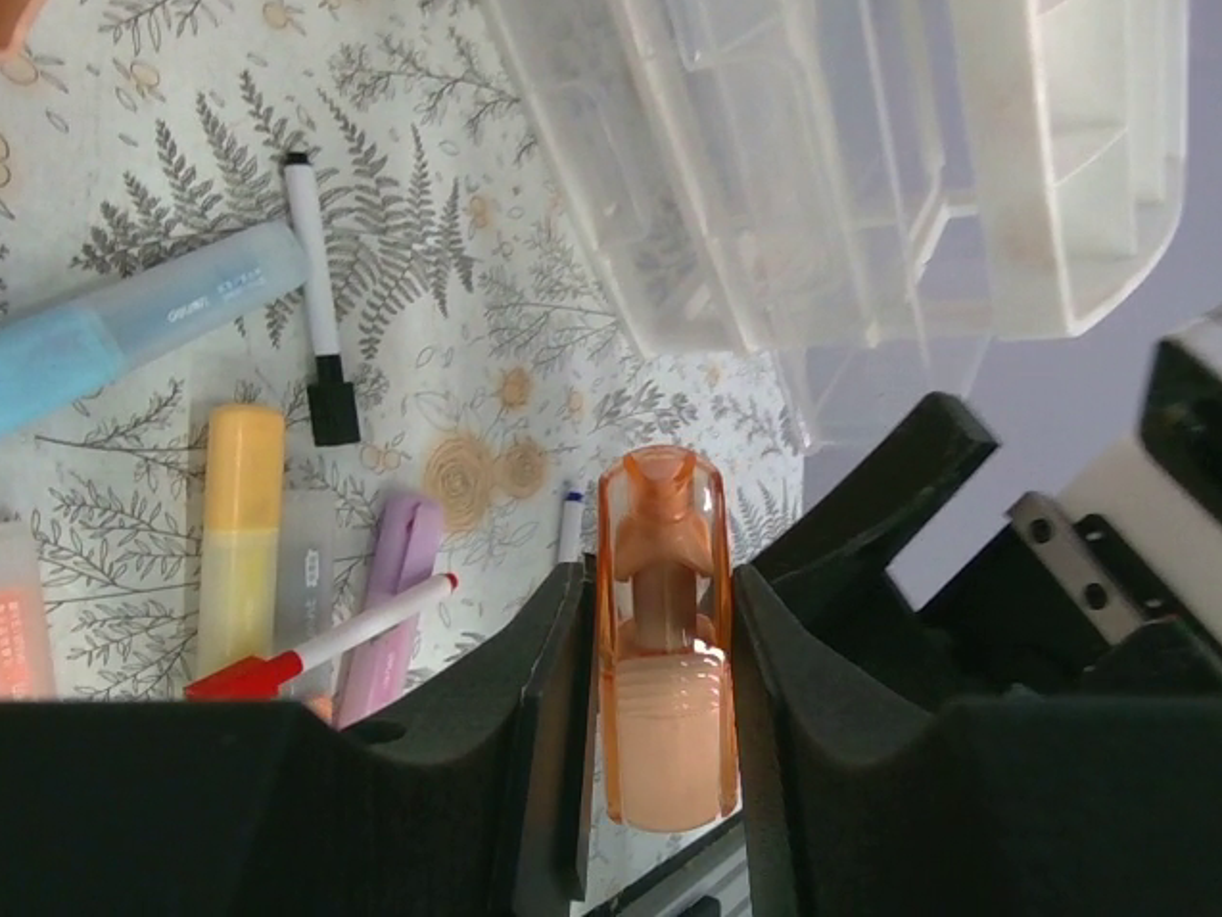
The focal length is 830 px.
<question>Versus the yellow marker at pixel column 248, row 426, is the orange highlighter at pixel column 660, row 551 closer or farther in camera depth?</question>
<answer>closer</answer>
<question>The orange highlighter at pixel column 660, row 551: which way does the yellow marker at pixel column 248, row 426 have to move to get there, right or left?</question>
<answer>right</answer>
